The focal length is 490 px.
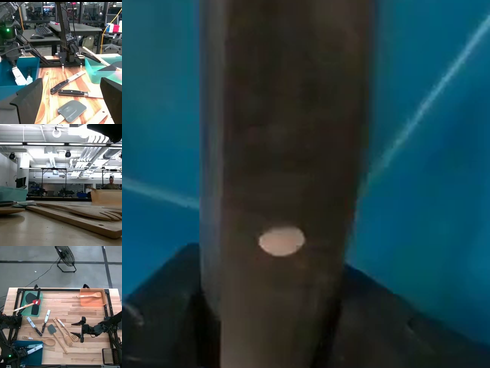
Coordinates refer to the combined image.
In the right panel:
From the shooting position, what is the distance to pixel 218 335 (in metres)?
0.075

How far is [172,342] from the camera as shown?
0.061 meters

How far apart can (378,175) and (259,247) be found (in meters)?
0.092

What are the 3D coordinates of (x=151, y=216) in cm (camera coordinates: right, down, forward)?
(-4.7, 1.0, 14.4)

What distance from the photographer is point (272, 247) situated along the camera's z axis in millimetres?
66

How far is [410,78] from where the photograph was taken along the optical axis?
137mm

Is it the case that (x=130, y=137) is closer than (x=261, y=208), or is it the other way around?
(x=261, y=208)

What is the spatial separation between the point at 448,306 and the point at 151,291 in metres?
0.072

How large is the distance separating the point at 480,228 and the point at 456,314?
0.065 feet

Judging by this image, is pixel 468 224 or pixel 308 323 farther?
pixel 468 224

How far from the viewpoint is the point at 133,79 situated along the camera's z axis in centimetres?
12.3

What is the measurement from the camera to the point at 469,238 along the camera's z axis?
120 millimetres

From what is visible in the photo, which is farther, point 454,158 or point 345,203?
point 454,158

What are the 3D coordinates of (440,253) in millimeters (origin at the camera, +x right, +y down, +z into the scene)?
(31, 17, 126)

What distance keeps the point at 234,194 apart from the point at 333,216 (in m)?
0.013

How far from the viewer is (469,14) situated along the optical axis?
0.421 ft

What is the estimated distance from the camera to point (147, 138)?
0.135 metres
